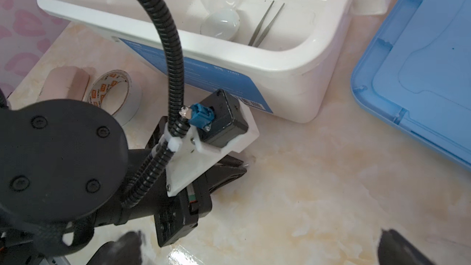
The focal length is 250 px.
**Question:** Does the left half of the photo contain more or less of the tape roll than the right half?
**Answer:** more

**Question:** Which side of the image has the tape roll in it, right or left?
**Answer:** left

